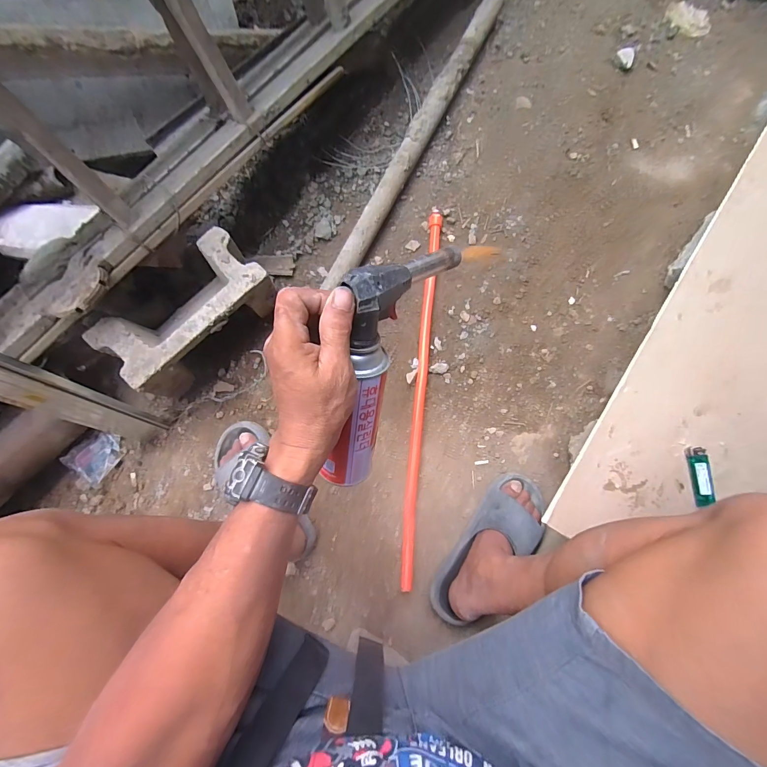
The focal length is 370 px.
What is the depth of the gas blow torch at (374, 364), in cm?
37.7
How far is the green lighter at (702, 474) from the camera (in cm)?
52.2
